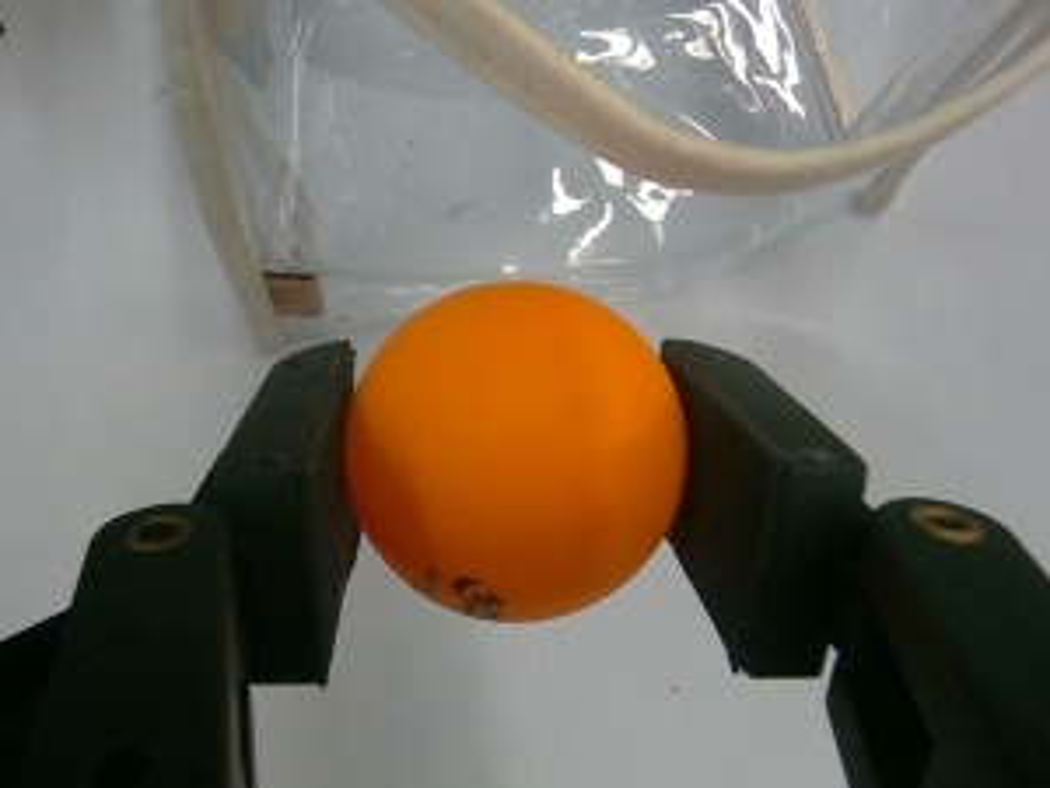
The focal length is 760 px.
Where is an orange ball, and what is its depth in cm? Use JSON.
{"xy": [516, 453], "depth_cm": 8.7}
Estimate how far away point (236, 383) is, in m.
0.298
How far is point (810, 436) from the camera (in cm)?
8.0
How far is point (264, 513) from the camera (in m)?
0.077
